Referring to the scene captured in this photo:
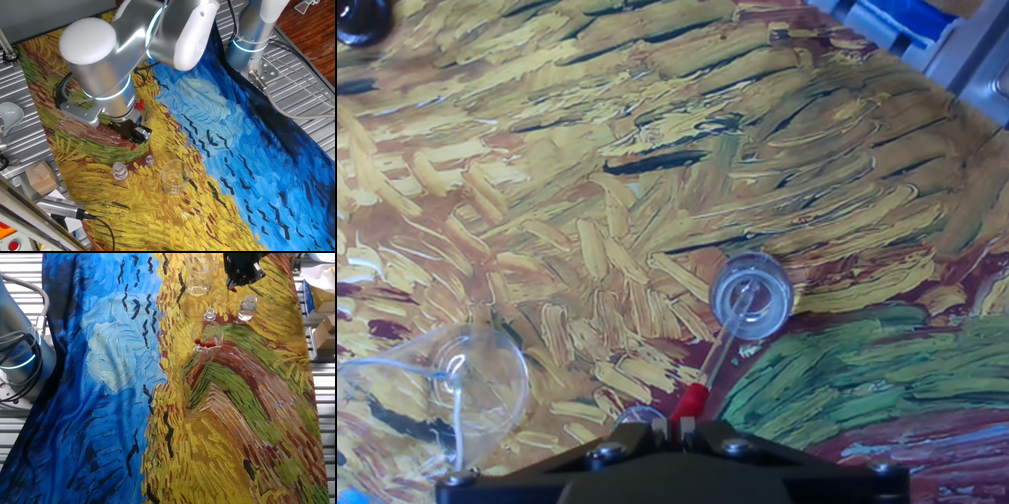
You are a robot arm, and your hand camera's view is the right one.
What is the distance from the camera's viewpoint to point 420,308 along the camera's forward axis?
433 millimetres

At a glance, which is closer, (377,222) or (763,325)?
(763,325)

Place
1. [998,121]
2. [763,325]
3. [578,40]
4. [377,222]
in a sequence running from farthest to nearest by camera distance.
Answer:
[377,222], [578,40], [998,121], [763,325]

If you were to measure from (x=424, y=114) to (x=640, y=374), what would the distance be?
211 millimetres

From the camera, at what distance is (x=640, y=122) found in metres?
0.405

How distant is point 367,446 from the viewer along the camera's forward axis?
0.445 m

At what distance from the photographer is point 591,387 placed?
42.2cm

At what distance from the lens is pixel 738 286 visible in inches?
13.31

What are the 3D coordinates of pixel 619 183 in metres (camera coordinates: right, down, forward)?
(-0.033, -0.042, 0.410)

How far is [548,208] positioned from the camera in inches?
16.38

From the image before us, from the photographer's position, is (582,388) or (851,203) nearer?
(851,203)

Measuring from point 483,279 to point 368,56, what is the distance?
15.6 centimetres

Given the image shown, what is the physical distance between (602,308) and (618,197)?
0.232 feet

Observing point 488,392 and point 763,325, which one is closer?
point 763,325

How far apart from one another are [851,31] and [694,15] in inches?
3.61

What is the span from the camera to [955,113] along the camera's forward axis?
0.381 m

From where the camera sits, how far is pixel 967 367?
39.2 centimetres

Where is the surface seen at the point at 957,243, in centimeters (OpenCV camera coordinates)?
(16.6, -0.5, 38.7)

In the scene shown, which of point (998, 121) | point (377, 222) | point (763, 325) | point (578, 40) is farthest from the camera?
point (377, 222)

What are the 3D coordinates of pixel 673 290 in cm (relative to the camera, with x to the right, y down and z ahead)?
(0.0, 2.4, 41.0)

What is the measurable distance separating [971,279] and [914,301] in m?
0.035

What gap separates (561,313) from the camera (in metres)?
0.421

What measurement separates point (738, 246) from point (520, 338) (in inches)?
5.92
